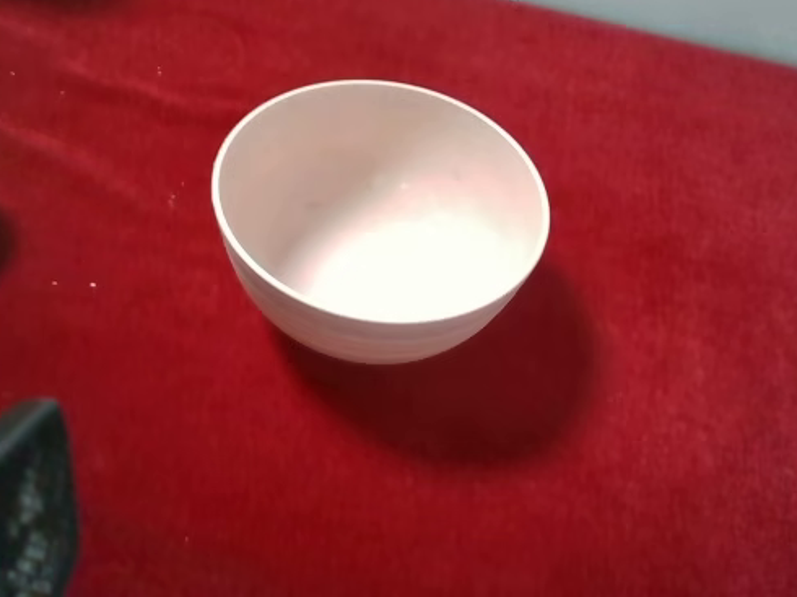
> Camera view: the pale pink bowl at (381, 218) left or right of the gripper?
Hmm, left.
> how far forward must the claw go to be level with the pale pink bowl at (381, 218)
14.2 inches from the fingertips.
